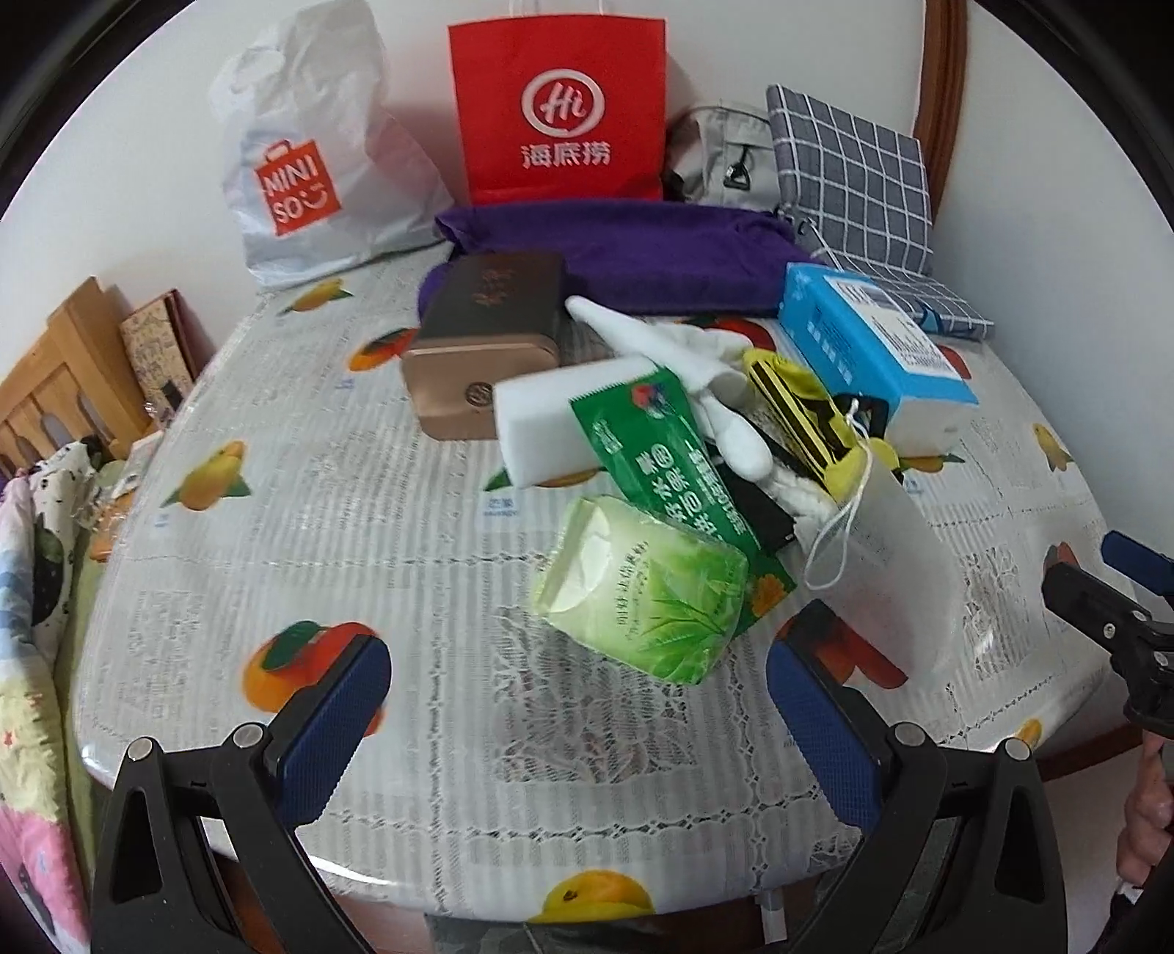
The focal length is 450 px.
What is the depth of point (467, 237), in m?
0.362
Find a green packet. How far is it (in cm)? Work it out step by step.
Pixel: (646, 591)
Edges: (554, 552), (734, 628)
Apparent span = √((734 − 554)² + (628 − 552)²) = 195 px
Actual span ≈ 7.4 cm
Depth = focal length × actual span / apparent span = 450 × 7.4 / 195 = 17.1 cm
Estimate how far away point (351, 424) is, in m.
0.263
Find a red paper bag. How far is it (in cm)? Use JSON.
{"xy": [585, 124], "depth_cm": 35.6}
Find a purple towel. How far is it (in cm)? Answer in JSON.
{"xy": [637, 256], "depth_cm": 38.8}
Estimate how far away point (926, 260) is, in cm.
40.7
